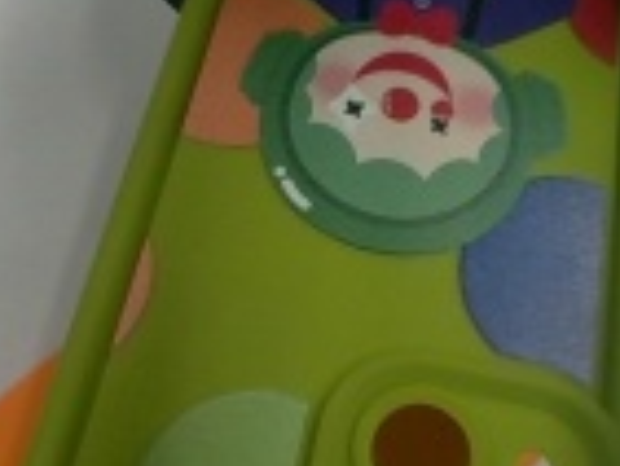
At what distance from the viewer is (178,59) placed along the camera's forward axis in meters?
0.145

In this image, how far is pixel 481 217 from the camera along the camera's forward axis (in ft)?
0.445

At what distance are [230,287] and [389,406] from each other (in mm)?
26

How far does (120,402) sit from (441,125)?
6.0cm

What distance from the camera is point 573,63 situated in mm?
147

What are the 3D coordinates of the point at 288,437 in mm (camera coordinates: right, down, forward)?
(-3, 26, 122)

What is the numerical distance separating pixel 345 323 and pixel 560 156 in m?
0.041

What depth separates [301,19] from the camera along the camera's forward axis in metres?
0.149

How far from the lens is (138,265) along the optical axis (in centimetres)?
13.2

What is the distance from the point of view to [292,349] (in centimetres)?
12.7

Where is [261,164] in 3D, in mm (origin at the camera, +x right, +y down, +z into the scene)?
(-7, -10, 138)

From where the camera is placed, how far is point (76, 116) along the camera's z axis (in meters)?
0.215

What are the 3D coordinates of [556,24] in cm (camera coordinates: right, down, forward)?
(3.9, -3.3, 15.0)

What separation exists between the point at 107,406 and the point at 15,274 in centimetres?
8.5

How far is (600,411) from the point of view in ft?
0.406

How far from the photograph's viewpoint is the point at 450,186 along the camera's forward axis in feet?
0.450

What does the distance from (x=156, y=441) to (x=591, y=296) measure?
61 mm
